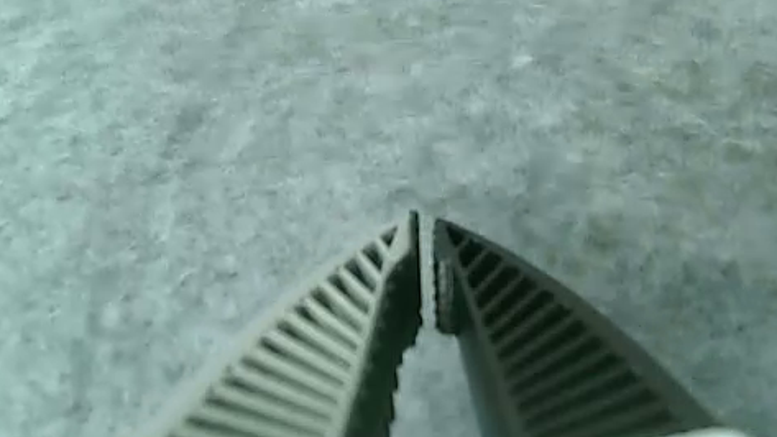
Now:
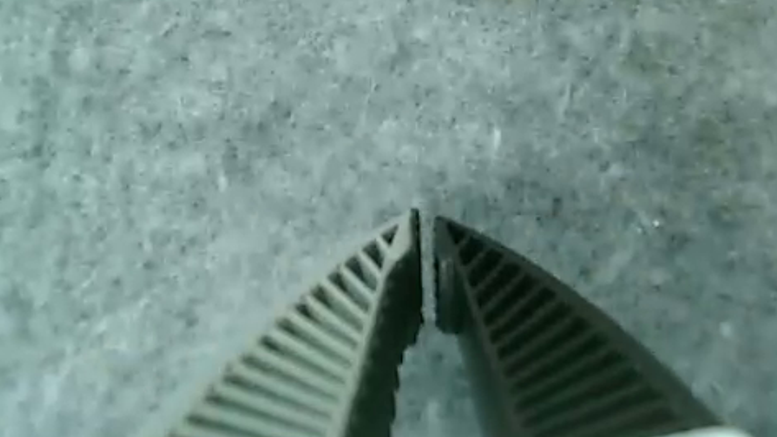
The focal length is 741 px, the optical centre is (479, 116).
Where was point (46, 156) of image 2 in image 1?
[82, 415]
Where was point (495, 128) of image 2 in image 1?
hidden
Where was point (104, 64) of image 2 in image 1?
[129, 321]
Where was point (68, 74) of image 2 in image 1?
[98, 335]
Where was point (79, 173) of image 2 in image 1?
[110, 426]
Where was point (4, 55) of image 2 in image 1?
[43, 326]
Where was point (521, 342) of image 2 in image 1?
on the gripper
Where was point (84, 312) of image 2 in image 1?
out of view
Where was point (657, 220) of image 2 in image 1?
hidden
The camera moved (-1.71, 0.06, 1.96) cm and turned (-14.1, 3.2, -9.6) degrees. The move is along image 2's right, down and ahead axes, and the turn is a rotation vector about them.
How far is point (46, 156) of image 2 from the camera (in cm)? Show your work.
In image 1: (82, 415)
Lens distortion: small
With the camera's turn undone = (82, 415) rotated by (14.1, -3.2, 9.6) degrees = (22, 155)
Disparity in x = 22 - 46 = -24 px
Pixels from centre = 22 - 479 = -457 px
Depth = (focal length * move right - pixels from centre * move ahead) / disparity = (741 * (-1.71) - (-457) * 1.96) / (-24) = (-1267.11 - (-895.72)) / (-24) = -371.39 / (-24) = 15.5 cm
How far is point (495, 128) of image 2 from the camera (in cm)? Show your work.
In image 1: hidden, so can't triangulate
Estimated depth ~ 15.0 cm
